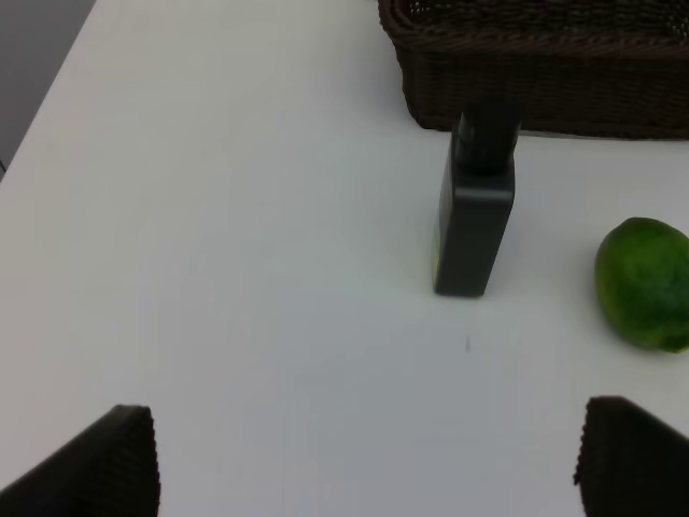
left/right distance from the fingertips to the pump bottle at pixel (474,221)
Give it in millimeters.
67 millimeters to the right, more or less.
Approach-axis distance from fingertips to the pump bottle at pixel (474,221), please. Give it in millimeters.
The pump bottle at pixel (474,221) is 238 millimeters ahead.
